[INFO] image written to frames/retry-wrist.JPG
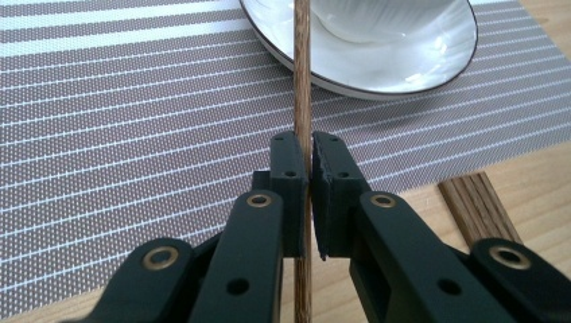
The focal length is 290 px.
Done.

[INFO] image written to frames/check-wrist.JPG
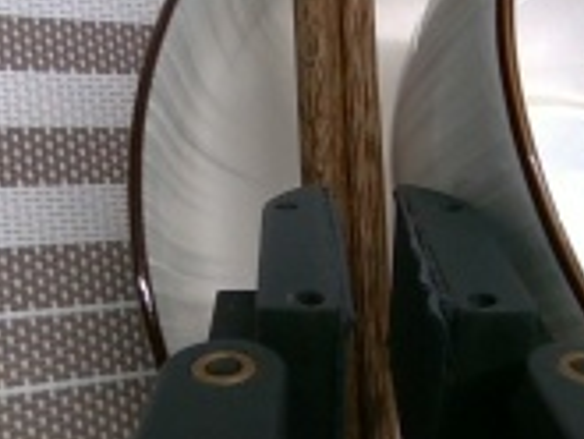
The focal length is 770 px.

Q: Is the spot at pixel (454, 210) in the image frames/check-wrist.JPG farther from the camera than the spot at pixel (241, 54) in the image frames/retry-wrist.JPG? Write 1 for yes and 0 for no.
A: 0
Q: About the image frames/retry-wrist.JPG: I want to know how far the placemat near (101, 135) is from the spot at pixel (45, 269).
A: approximately 74 mm
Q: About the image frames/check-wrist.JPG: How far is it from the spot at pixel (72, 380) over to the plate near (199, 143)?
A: approximately 46 mm
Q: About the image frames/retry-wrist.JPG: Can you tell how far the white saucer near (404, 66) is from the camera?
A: approximately 221 mm
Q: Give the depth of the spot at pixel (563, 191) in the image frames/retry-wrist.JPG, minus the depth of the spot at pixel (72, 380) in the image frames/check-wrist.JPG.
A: 78 mm
